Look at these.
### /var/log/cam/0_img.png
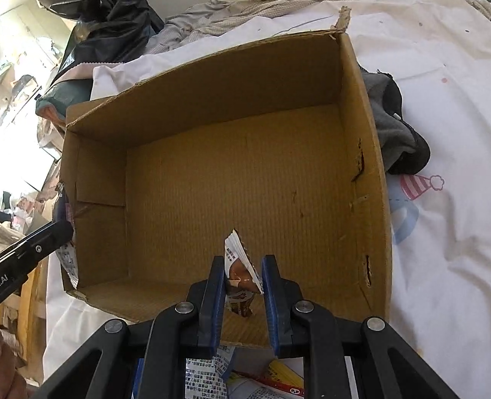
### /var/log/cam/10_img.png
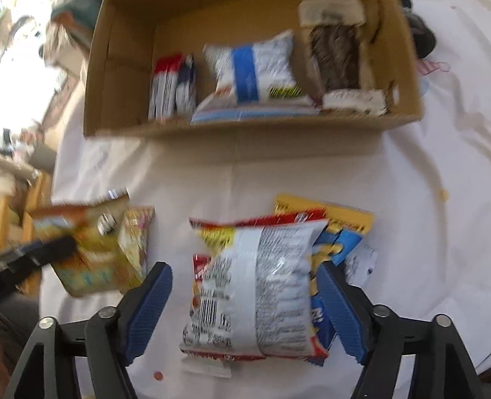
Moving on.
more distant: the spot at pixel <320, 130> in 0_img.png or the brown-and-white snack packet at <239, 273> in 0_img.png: the spot at pixel <320, 130> in 0_img.png
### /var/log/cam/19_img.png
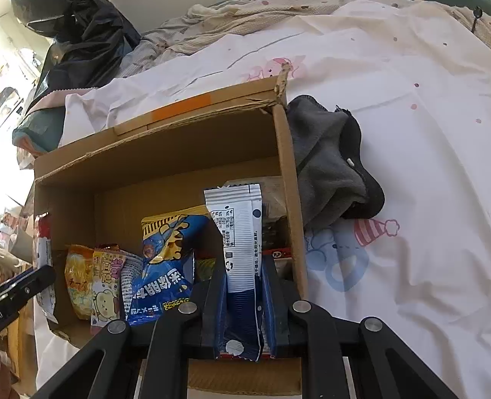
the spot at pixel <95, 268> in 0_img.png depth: 0.22 m
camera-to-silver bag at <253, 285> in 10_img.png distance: 0.12 m
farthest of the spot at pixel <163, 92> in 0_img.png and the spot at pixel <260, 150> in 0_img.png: the spot at pixel <260, 150> in 0_img.png
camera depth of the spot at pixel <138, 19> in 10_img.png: 0.21 m
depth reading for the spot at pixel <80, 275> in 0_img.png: 0.20 m
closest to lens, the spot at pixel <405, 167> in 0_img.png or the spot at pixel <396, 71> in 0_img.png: the spot at pixel <405, 167> in 0_img.png
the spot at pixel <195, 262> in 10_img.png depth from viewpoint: 0.20 m
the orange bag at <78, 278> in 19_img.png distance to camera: 0.20 m
